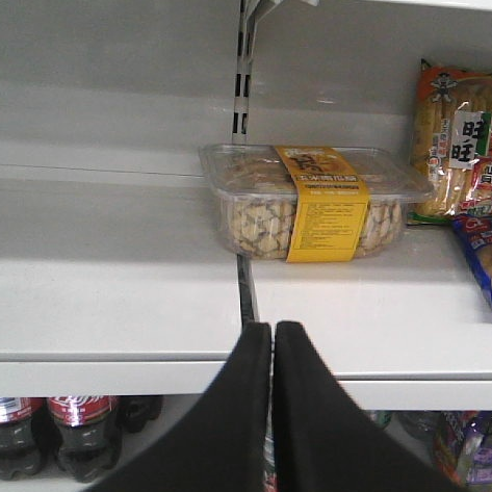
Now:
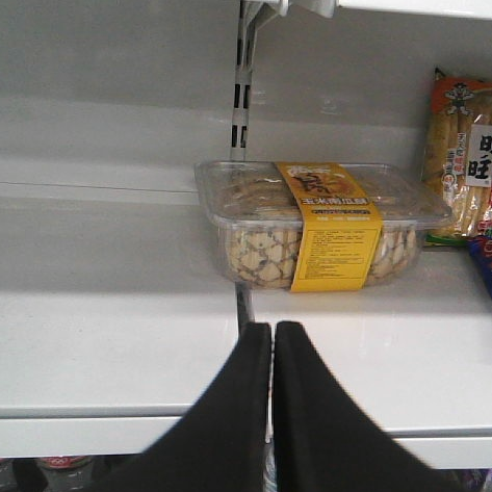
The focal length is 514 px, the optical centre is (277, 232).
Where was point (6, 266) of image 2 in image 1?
[27, 238]
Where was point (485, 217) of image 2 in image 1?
[467, 198]
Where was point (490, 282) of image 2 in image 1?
[469, 253]
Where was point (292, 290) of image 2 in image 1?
[288, 260]
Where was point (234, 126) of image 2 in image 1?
[235, 113]
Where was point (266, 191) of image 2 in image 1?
[265, 170]
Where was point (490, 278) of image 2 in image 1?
[469, 250]
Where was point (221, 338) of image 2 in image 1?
[223, 300]
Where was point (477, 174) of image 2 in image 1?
[460, 157]
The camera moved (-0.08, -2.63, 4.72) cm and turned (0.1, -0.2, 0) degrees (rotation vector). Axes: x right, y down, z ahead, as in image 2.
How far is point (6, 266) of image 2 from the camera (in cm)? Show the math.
Match in image 1: (27, 238)
Lens distortion: small
Corrected for the turn = (27, 238) rotated by (-0.1, 0.2, 0) degrees = (29, 239)
Shift in y = 239 - 266 = -27 px
Pixels from centre = 239 - 232 = 7 px
Depth = (focal length * move down - pixels from centre * move ahead) / shift = (514 * (-2.63) - 7 * 4.72) / (-27) = (-1351.82 - 33.04) / (-27) = -1384.86 / (-27) = 51.3 cm
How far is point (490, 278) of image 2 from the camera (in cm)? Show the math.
Match in image 1: (469, 250)
Lens distortion: small
Corrected for the turn = (469, 250) rotated by (-0.1, 0.2, 0) degrees = (471, 251)
Shift in y = 251 - 278 = -27 px
Pixels from centre = 251 - 232 = 19 px
Depth = (focal length * move down - pixels from centre * move ahead) / shift = (514 * (-2.63) - 19 * 4.72) / (-27) = (-1351.82 - 89.68) / (-27) = -1441.5 / (-27) = 53.4 cm
